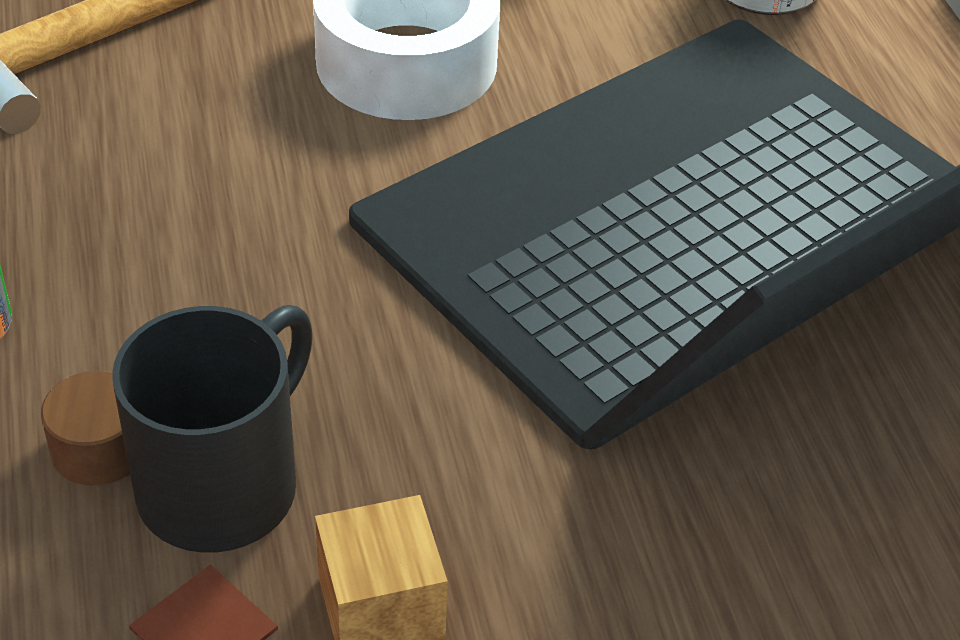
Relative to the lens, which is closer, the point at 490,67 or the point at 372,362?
the point at 372,362

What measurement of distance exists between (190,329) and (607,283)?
0.768ft

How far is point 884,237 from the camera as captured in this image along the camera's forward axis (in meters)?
0.695

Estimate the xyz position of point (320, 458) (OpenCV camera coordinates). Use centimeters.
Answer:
(-7.8, 6.7, 80.0)

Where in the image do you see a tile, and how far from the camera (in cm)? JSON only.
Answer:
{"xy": [204, 613], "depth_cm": 73.3}

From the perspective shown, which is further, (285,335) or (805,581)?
(285,335)

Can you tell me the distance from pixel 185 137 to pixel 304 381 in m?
0.205

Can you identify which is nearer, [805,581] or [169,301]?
[805,581]

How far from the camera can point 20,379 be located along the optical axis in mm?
828

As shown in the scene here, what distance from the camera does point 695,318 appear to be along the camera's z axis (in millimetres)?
857

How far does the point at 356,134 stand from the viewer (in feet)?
3.179

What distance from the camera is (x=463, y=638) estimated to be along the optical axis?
2.404ft

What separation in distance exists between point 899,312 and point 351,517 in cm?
33.9

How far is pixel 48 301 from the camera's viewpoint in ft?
2.842

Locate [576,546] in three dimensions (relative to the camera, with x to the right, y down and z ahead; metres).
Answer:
(0.045, 0.106, 0.770)

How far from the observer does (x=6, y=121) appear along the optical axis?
0.947 m

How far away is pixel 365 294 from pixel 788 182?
25.1 centimetres

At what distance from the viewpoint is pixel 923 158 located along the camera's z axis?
3.129 ft
